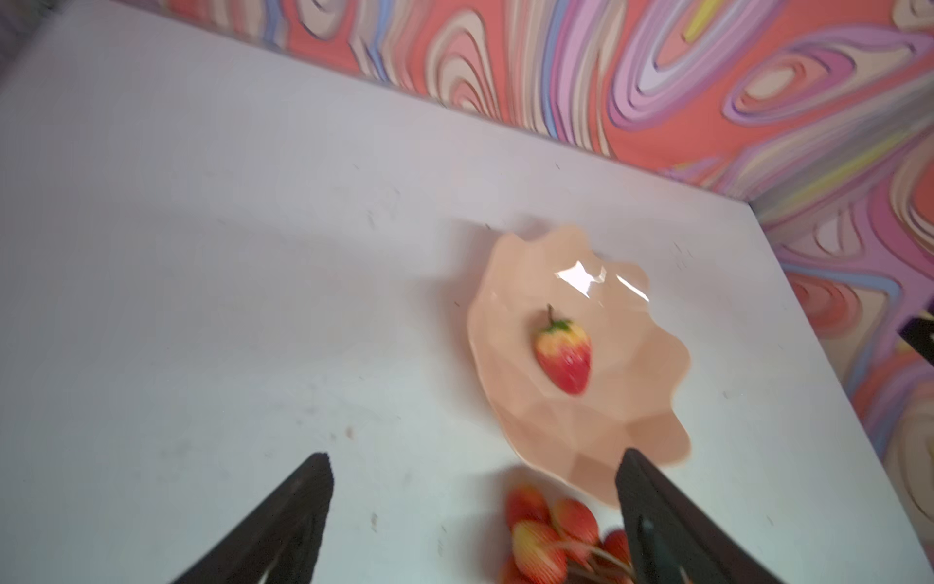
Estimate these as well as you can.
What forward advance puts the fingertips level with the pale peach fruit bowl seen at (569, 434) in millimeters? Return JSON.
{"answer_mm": 160}
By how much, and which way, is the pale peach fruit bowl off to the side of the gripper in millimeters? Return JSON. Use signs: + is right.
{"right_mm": 99}
